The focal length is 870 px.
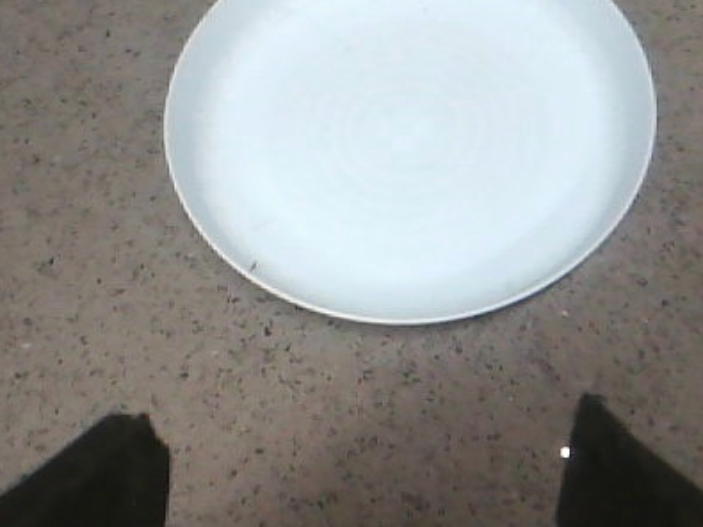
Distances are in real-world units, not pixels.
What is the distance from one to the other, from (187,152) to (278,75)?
5.4 centimetres

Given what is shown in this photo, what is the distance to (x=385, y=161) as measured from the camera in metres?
0.338

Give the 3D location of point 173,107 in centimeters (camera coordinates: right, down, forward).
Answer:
(-6.8, -6.0, 33.9)

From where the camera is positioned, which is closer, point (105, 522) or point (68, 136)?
point (105, 522)

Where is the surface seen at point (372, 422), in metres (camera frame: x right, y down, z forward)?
(0.007, 0.054, 0.296)

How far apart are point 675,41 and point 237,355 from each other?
0.216 meters

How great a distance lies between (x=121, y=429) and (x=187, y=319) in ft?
0.707

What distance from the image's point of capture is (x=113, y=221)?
1.120 feet

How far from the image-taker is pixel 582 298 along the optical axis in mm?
310

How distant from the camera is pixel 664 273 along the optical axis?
1.021 ft

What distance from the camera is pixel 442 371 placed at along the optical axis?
302mm

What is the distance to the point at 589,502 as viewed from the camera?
4.26 inches

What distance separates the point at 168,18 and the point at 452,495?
23.8 centimetres

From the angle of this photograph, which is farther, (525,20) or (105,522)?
(525,20)

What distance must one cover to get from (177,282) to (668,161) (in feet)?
0.627

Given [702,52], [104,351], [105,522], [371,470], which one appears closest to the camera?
[105,522]

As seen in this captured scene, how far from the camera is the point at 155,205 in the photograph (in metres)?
0.343

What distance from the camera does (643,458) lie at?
0.325 feet

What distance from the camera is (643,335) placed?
30.2cm

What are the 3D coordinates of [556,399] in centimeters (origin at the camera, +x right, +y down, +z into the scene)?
(6.9, 4.6, 29.4)

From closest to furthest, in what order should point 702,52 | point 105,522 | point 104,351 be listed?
point 105,522
point 104,351
point 702,52

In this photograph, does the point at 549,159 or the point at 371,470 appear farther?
the point at 549,159

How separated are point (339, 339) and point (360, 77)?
11.3cm
